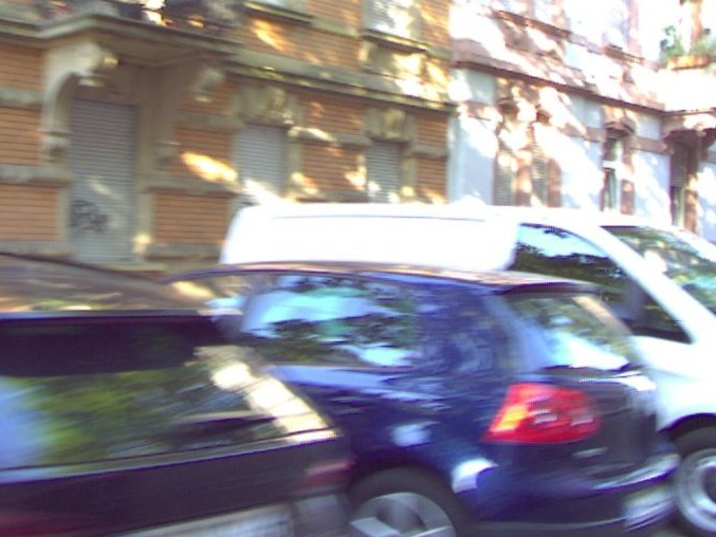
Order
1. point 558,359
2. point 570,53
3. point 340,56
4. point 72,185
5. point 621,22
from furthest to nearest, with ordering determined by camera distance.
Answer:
point 621,22 > point 570,53 > point 340,56 > point 72,185 > point 558,359

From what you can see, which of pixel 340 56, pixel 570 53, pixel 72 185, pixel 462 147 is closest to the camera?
pixel 72 185

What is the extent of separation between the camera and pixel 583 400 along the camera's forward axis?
14.9 ft

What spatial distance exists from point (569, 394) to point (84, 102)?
9088 millimetres

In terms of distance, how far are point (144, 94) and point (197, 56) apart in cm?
87

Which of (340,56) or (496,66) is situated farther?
(496,66)

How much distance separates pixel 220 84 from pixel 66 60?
2.88 meters

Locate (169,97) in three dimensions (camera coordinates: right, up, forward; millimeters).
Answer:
(-2317, 2032, 12804)

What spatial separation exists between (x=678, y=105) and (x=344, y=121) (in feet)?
36.0

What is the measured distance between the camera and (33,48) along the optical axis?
11410 mm

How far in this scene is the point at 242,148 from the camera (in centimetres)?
1444

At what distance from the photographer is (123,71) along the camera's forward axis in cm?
1231

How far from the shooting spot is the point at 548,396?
4.50m

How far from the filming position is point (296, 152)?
15085 mm

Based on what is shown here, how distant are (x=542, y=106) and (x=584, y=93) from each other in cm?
136

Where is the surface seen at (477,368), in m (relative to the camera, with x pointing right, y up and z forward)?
(0.47, -0.39, 4.49)

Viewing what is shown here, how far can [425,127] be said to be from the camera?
17.5 meters

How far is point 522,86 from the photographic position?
19.4 m

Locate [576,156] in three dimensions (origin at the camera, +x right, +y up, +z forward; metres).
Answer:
(4.00, 2.03, 21.26)

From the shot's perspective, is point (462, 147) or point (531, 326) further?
point (462, 147)

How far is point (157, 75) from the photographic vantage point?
12.8 metres

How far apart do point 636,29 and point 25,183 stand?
627 inches

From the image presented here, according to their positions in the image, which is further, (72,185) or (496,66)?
(496,66)
